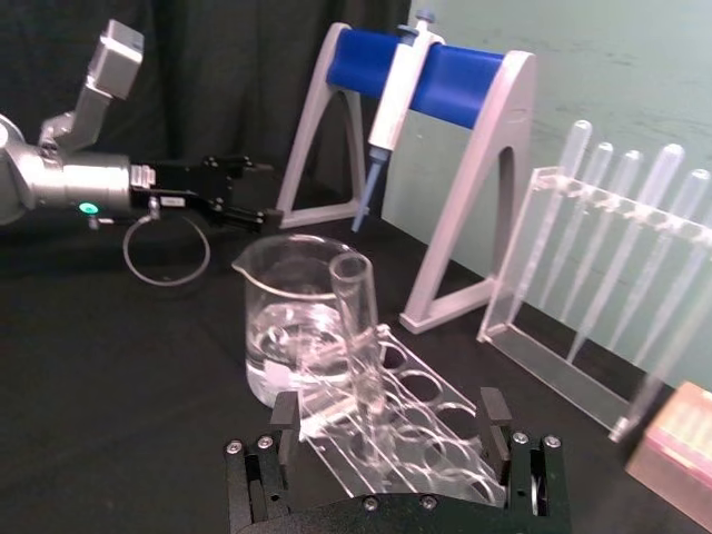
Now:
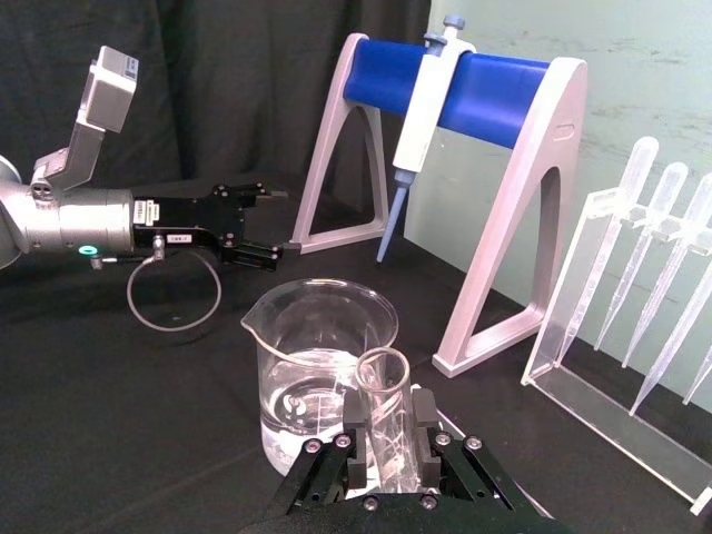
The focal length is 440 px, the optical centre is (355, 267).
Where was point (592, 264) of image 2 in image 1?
[538, 231]
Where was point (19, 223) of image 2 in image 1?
[27, 178]
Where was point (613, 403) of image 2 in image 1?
[554, 355]
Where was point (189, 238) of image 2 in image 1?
[182, 202]
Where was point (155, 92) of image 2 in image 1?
[146, 73]
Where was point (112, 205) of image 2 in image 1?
[112, 168]
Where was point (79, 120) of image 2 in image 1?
[88, 85]
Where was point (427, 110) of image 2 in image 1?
[400, 94]
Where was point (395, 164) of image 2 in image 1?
[371, 141]
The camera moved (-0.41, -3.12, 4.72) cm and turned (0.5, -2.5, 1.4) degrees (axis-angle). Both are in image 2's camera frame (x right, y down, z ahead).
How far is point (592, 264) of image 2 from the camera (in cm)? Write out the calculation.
In image 1: (538, 231)
Lens distortion: small
Without the rotation = (538, 231) rotated by (-0.5, 2.5, -1.4) degrees = (560, 229)
Shift in y = 229 − 264 = -35 px
Pixels from centre = 229 − 267 = -38 px
Depth = (focal length × move down − pixels from centre × move ahead) ÷ shift = (440 × (-3.12) − (-38) × 4.72) ÷ (-35) = (-1372.8 − (-179.36)) ÷ (-35) = -1193.44 ÷ (-35) = 34.1 cm
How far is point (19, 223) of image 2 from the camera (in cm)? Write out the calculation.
In image 1: (27, 178)
Lens distortion: small
Without the rotation = (27, 178) rotated by (-0.5, 2.5, -1.4) degrees = (55, 192)
Shift in x = 55 − 19 = 36 px
Pixels from centre = 55 − 355 = -300 px
Depth = (focal length × move right − pixels from centre × move ahead) ÷ shift = (440 × (-0.41) − (-300) × 4.72) ÷ 36 = (-180.4 − (-1416)) ÷ 36 = 1235.6 ÷ 36 = 34.3 cm
